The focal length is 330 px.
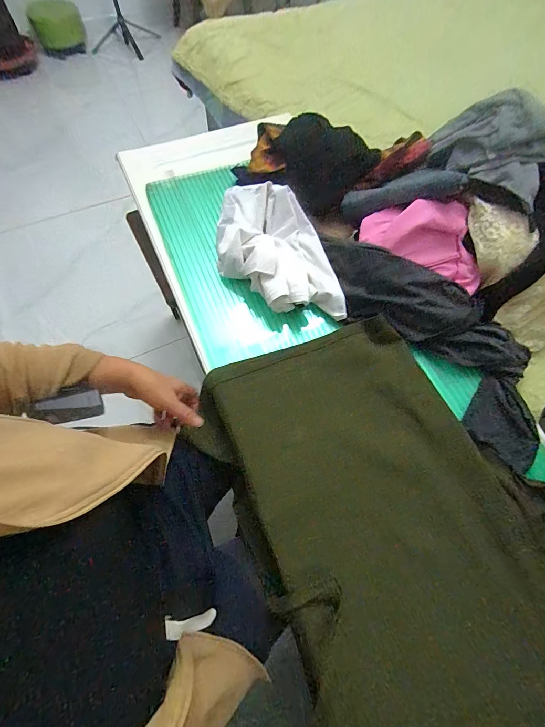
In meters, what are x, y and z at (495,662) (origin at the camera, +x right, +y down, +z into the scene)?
(0.258, 0.346, 0.380)

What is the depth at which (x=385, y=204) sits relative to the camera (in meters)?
0.54

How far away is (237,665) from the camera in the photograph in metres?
0.38

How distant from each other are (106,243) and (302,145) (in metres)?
0.96

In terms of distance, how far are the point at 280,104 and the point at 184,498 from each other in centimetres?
98.5

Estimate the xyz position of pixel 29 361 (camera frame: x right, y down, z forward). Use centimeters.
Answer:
(-28.0, -0.3, 37.9)

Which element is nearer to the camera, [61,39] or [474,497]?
[474,497]

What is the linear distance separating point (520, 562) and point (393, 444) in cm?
20.2

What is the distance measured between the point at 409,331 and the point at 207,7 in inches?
84.05

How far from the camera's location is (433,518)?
0.46 meters

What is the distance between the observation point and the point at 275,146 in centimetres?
65.2

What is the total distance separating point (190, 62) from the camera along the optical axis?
1.04 metres

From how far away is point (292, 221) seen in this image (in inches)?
23.14

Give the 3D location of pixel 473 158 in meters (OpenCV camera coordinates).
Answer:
(0.302, -0.307, 0.492)

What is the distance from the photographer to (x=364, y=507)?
48.7cm

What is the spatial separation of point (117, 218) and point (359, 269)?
1.14 metres

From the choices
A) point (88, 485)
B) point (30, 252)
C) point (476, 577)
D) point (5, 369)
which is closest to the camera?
point (88, 485)

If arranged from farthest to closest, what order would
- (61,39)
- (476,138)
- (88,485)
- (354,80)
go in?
(61,39) > (354,80) > (476,138) > (88,485)

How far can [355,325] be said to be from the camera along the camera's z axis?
0.54 meters

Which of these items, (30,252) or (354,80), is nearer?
(354,80)

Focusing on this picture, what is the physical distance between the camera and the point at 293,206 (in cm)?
58.8

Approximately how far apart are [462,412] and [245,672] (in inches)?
17.37

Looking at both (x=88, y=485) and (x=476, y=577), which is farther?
(x=476, y=577)
